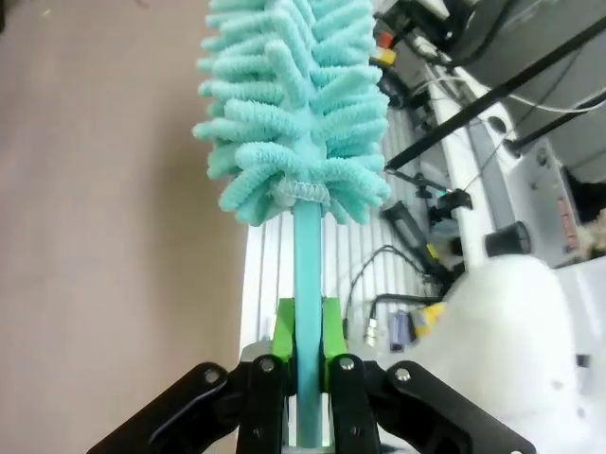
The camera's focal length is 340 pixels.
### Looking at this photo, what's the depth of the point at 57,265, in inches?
approx. 10.4 inches

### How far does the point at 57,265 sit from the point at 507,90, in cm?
approx. 60.9 centimetres

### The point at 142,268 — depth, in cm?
approx. 31.1 centimetres

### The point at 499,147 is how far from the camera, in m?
approx. 1.026 metres

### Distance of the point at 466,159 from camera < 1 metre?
yes

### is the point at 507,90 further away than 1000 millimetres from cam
no

